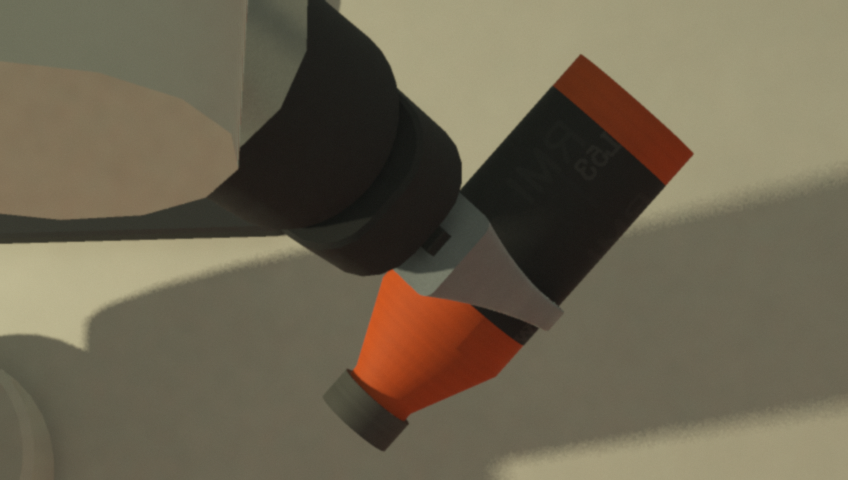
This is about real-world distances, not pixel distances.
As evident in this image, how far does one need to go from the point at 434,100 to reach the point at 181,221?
0.452ft

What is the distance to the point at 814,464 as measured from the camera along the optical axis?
44.48 inches

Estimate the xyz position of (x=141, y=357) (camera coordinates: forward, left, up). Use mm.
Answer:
(1221, 138, -57)

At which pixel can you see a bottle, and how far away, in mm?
(544, 225), 868 mm

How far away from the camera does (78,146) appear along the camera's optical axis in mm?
605

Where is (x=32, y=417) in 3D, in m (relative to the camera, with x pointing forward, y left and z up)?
(1.195, 0.187, -0.085)

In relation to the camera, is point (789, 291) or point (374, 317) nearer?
point (374, 317)

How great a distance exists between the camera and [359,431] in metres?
0.886

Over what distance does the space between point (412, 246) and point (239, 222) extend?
0.469 metres

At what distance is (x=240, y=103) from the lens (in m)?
0.618

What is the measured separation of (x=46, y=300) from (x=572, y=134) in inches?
17.69

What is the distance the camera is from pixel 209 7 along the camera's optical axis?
593 millimetres

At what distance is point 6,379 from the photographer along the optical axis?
1197 millimetres

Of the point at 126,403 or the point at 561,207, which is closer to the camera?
the point at 561,207

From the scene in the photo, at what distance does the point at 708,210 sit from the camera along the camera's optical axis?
46.56 inches

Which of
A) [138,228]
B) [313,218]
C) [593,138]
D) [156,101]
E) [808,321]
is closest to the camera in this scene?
[156,101]

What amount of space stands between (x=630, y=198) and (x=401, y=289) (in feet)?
0.283

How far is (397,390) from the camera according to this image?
34.82 inches
